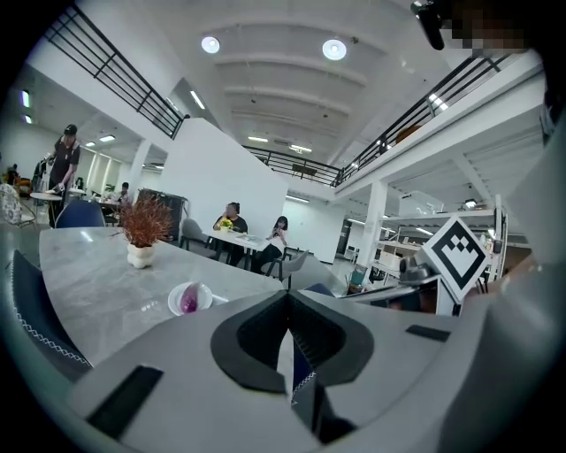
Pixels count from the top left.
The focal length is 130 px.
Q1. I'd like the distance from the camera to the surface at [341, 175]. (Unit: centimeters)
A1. 495.4 cm

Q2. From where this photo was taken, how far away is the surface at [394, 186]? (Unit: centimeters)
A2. 272.2 cm

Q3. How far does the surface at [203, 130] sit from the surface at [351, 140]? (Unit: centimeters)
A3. 541.0 cm

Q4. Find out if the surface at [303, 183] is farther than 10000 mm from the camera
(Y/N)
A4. N

